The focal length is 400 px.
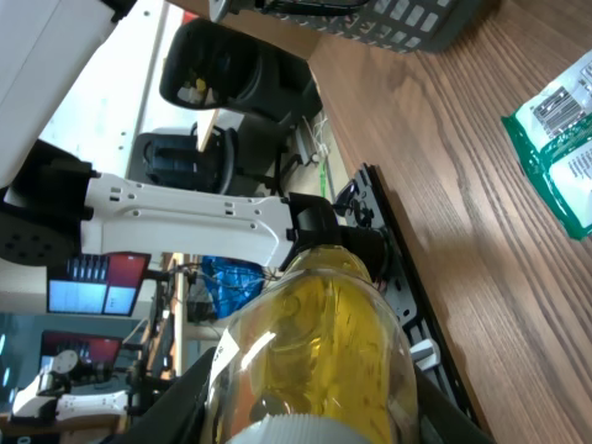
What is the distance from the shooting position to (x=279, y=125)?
1.767 m

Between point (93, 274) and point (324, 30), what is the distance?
139.4 cm

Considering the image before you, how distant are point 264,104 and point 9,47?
4.734 ft

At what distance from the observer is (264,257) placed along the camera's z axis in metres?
0.424

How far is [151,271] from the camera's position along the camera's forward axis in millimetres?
1668

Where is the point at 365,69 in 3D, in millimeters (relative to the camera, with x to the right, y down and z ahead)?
(115, -251, 655)

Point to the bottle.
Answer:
[311, 333]

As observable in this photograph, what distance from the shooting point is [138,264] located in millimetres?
1540

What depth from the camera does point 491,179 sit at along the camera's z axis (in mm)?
403

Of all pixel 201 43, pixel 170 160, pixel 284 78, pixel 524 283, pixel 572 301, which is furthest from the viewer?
pixel 170 160

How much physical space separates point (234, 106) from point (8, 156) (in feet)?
4.707

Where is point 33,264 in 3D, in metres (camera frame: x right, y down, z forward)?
(-0.225, 0.037, 0.347)

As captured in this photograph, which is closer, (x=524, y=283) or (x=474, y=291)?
(x=524, y=283)

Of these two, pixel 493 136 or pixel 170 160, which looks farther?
pixel 170 160

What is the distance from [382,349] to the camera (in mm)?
76

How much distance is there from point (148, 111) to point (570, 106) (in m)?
2.741

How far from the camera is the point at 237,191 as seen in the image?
2.744m

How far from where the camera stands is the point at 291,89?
5.342 feet
